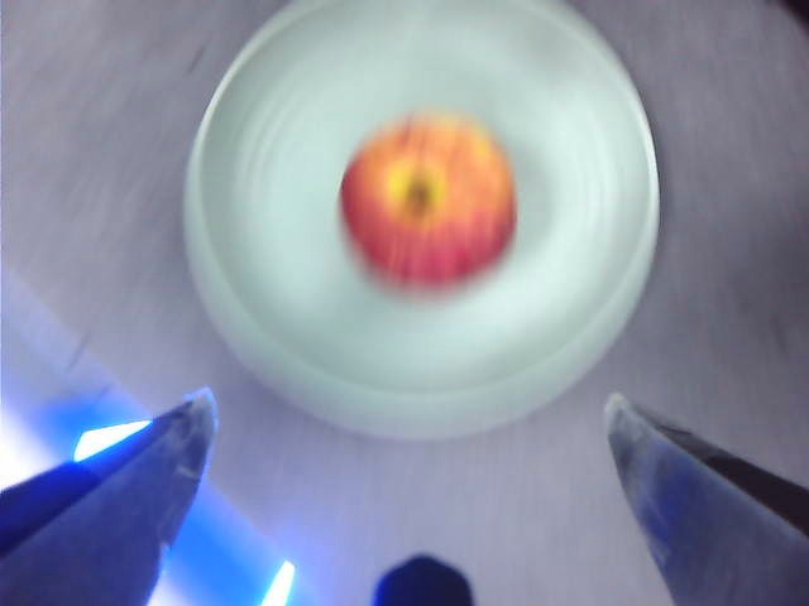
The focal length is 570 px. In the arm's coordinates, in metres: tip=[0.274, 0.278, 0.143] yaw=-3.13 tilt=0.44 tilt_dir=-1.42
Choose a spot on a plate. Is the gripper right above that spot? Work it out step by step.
Plate: at (381, 360)
Spot straight below the gripper: (430, 375)
Offset right in the image ≈ -0.023 m
Offset up in the image ≈ 0.006 m
Image right, in the arm's axes = (cos(yaw), sin(yaw)) = (cos(-3.13), sin(-3.13)) = (-1.000, -0.012)
Image up, in the arm's axes = (-sin(yaw), cos(yaw)) = (0.012, -1.000)
Move = offset right × image right + offset up × image up = -0.023 × (-1.000, -0.012) + 0.006 × (0.012, -1.000) = (0.023, -0.006) m
Target = tip + move = (0.274, 0.278) + (0.023, -0.006) = (0.297, 0.272) m
Distance to move = √(0.023² + (-0.006)²) = 0.024 m
Lined up (within 0.02 m)? 0.024 ≥ 0.02, so no
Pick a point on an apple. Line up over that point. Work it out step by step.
Apple: at (427, 183)
Spot straight below the gripper: (430, 375)
Offset right in the image ≈ 0.001 m
Offset up in the image ≈ 0.071 m
Image right, in the arm's axes = (cos(yaw), sin(yaw)) = (cos(-3.13), sin(-3.13)) = (-1.000, -0.012)
Image up, in the arm's axes = (-sin(yaw), cos(yaw)) = (0.012, -1.000)
Move = offset right × image right + offset up × image up = 0.001 × (-1.000, -0.012) + 0.071 × (0.012, -1.000) = (0.000, -0.071) m
Target = tip + move = (0.274, 0.278) + (0.000, -0.071) = (0.274, 0.207) m
Distance to move = √(0.000² + (-0.071)²) = 0.071 m
Lined up before the move (within 0.02 m)? 0.071 ≥ 0.02, so no
